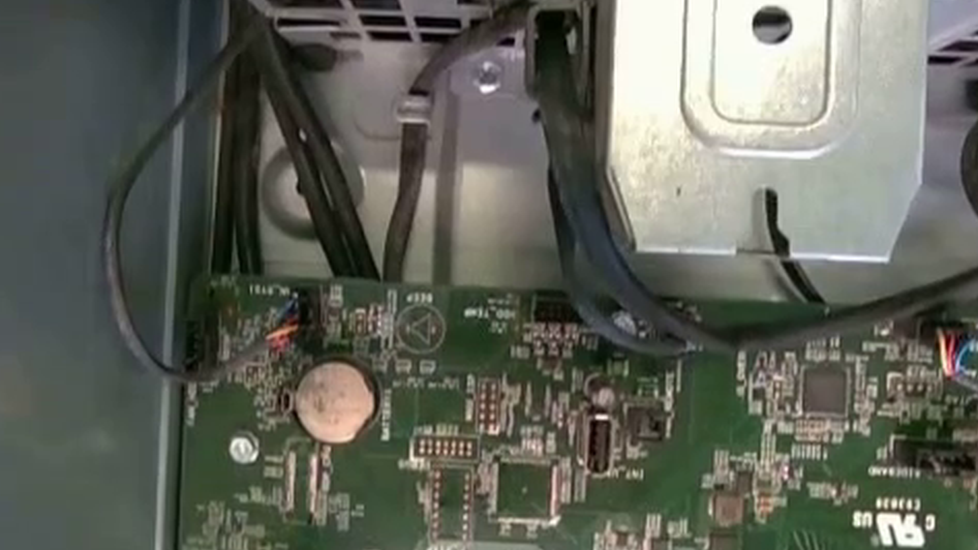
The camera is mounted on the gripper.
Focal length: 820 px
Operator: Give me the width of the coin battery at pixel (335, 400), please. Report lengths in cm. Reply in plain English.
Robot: To grasp the coin battery at pixel (335, 400), the gripper must open about 2.2 cm.
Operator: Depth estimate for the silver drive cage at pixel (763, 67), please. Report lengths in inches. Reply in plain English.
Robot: The estimated depth of the silver drive cage at pixel (763, 67) from the camera is 4.9 in.
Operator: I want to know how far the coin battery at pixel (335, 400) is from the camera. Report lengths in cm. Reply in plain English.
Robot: The distance from the camera to the coin battery at pixel (335, 400) is 20.3 cm.
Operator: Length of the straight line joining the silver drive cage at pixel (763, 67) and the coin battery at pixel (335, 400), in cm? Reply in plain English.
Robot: The distance separating the silver drive cage at pixel (763, 67) and the coin battery at pixel (335, 400) is roughly 12.7 cm.
